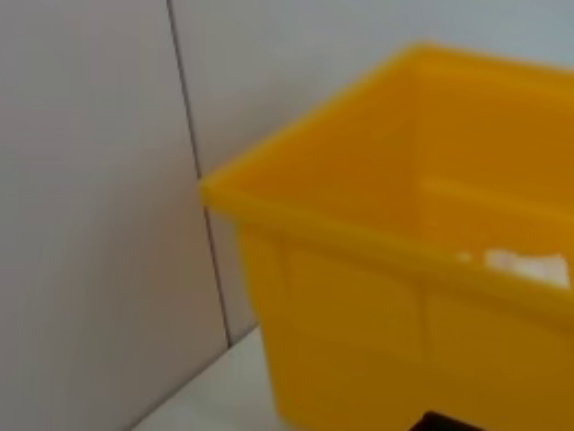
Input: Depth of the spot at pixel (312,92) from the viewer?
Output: Close to 23.9 inches.
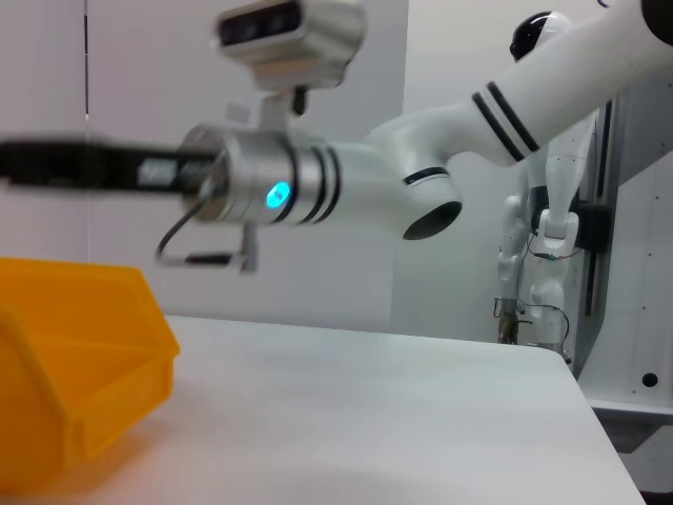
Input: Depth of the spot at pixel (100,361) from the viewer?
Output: Close to 18.9 inches.
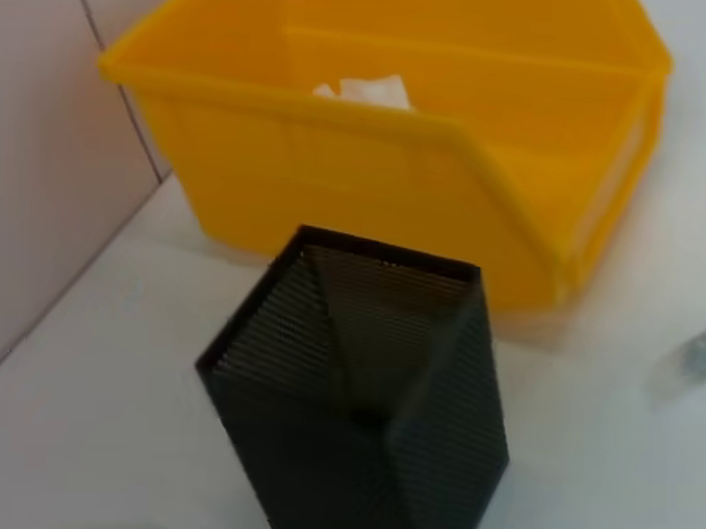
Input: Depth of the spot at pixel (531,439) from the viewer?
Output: Close to 15.3 inches.
